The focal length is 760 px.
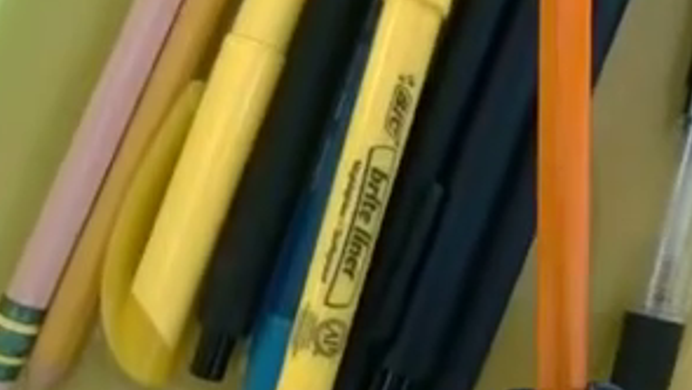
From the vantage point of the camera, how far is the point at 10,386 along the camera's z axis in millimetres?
148

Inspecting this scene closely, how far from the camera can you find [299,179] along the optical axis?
14.1 cm

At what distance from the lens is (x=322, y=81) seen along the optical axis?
0.465ft

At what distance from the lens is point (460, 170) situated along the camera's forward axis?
0.14 meters

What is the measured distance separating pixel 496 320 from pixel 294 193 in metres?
0.04

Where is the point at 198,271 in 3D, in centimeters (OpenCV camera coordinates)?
(-2.6, 1.4, 14.1)

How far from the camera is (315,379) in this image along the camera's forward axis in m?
0.13

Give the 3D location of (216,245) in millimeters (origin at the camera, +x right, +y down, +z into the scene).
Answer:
(-23, 9, 142)

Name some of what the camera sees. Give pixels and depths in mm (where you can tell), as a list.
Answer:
- black pens [465, 214]: 138 mm
- orange pencil [564, 142]

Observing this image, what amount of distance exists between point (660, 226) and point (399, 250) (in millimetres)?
52

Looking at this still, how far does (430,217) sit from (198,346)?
0.05 metres

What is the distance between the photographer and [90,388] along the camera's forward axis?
5.82 inches

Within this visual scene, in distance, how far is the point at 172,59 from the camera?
14.8 cm

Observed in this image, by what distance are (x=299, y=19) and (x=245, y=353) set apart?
0.204 feet

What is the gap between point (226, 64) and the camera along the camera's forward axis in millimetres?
143
